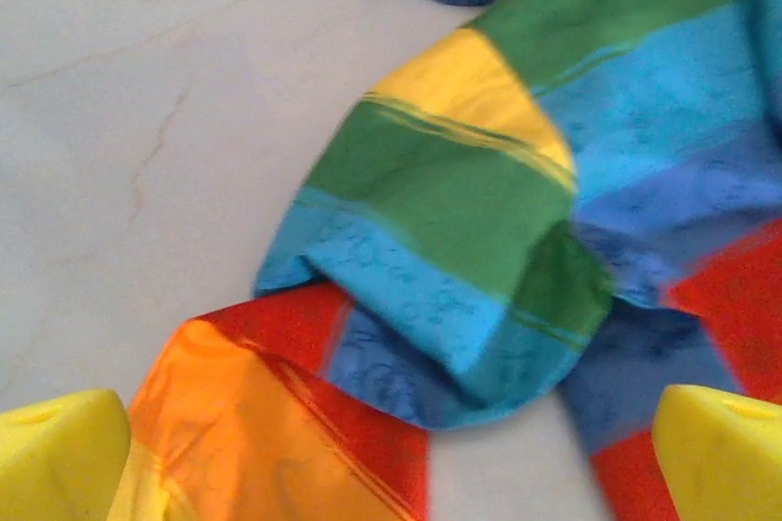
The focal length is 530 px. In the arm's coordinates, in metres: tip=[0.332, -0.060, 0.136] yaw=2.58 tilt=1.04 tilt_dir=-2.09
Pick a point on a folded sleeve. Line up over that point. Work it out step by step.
Folded sleeve: pixel (473, 208)
Spot straight below the gripper: (413, 489)
Gap right in the image ≈ 0.028 m
Gap up in the image ≈ 0.090 m
Image right, in the arm's axes = (cos(yaw), sin(yaw)) = (cos(2.58), sin(2.58)) = (-0.846, 0.533)
Image up, in the arm's axes = (-sin(yaw), cos(yaw)) = (-0.533, -0.846)
Move = gap right × image right + gap up × image up = 0.028 × (-0.846, 0.533) + 0.090 × (-0.533, -0.846) = (-0.072, -0.061) m
Target = tip + move = (0.332, -0.060) + (-0.072, -0.061) = (0.260, -0.121) m
Length of the move = √((-0.072)² + (-0.061)²) = 0.094 m
Lined up before the move (within 0.02 m)? 0.094 ≥ 0.02, so no
